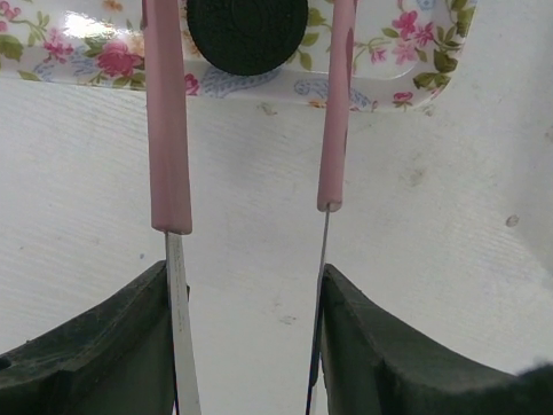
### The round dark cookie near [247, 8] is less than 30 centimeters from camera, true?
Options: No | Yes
Yes

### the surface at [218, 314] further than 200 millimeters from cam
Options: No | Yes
Yes

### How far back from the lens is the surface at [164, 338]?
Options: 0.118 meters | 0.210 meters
0.118 meters

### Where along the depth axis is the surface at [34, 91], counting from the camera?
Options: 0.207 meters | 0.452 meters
0.207 meters

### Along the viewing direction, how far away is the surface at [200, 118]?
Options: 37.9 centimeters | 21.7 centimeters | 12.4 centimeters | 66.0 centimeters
21.7 centimeters

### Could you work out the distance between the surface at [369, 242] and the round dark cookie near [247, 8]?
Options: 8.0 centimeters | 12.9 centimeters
12.9 centimeters

